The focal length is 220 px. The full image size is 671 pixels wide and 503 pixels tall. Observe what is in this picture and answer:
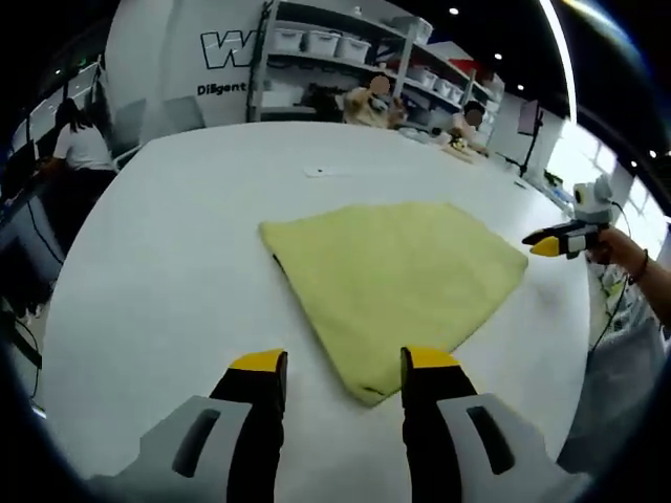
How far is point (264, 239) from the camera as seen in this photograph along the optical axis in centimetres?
23.5

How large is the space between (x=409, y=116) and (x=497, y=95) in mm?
2539

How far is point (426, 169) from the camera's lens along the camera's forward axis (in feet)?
1.919

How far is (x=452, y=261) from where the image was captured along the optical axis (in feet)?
0.853

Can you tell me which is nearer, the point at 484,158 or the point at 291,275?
the point at 291,275

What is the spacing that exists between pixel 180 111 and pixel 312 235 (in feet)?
5.861

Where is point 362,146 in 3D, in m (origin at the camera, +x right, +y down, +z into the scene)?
(0.067, -0.325, 0.633)

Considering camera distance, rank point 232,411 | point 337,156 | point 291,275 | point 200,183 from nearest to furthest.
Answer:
point 232,411 → point 291,275 → point 200,183 → point 337,156

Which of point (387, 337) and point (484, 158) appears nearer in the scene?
point (387, 337)

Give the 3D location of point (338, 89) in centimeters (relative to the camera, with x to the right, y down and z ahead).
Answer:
(-2.9, -202.5, 225.3)

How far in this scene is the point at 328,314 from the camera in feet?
0.567

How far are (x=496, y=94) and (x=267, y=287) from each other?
17.567 feet

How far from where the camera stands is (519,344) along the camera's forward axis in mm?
177

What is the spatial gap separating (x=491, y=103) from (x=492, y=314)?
5205 mm

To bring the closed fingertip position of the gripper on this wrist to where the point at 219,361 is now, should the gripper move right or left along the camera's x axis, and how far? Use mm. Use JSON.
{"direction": "left", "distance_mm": 86}

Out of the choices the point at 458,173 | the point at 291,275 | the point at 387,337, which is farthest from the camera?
the point at 458,173

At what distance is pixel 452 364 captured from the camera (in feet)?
0.270

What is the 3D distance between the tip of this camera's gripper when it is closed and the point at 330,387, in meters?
0.047

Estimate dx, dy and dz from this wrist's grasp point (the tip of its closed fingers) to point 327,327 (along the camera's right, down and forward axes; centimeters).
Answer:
(-0.7, 0.8, 4.0)

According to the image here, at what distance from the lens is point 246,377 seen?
7.5cm

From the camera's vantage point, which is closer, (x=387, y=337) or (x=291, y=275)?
(x=387, y=337)

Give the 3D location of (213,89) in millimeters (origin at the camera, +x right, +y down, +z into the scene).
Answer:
(-1300, -1654, 1541)

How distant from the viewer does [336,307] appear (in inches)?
7.08

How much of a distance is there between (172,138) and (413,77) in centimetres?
289.3

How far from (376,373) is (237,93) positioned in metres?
2.611

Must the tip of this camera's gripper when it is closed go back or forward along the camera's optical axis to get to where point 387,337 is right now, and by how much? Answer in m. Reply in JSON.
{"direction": "forward", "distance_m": 0.043}

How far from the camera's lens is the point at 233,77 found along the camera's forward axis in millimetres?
1570
